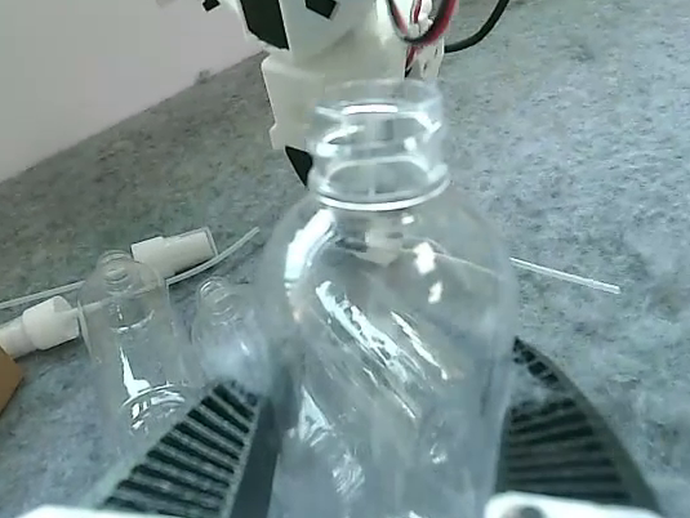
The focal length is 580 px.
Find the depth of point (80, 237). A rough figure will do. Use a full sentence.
In this image, the depth of point (80, 237) is roughly 0.35 m.
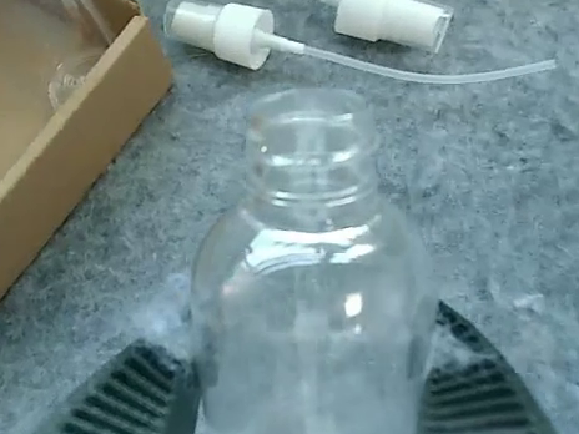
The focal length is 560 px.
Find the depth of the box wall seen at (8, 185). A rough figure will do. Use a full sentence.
In this image, the depth of the box wall seen at (8, 185) is roughly 0.18 m.
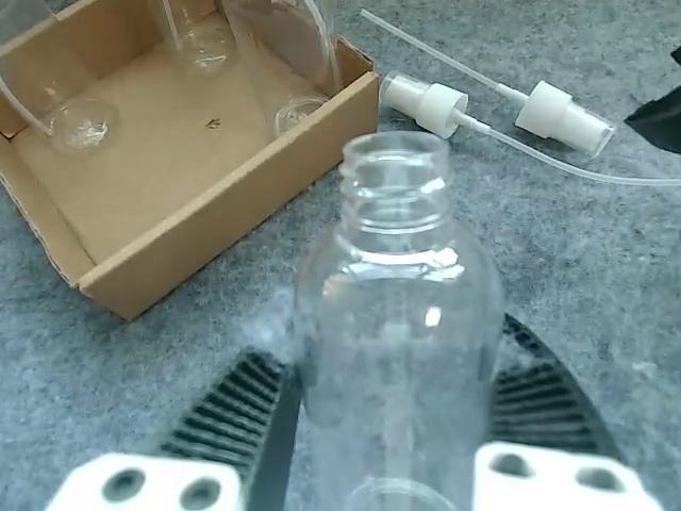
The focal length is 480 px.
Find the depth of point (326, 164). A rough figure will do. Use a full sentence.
In this image, the depth of point (326, 164) is roughly 0.23 m.
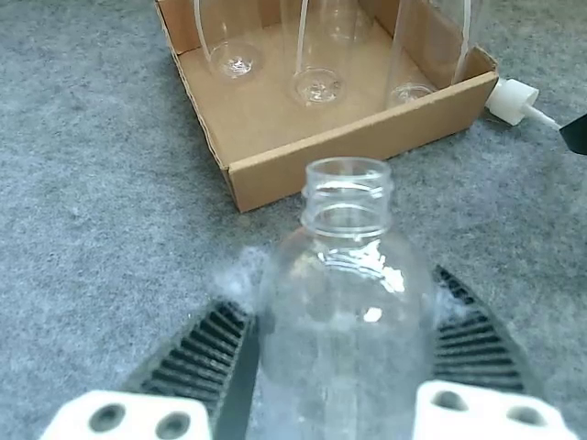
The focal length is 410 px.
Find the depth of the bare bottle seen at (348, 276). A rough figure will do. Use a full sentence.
In this image, the depth of the bare bottle seen at (348, 276) is roughly 0.10 m.
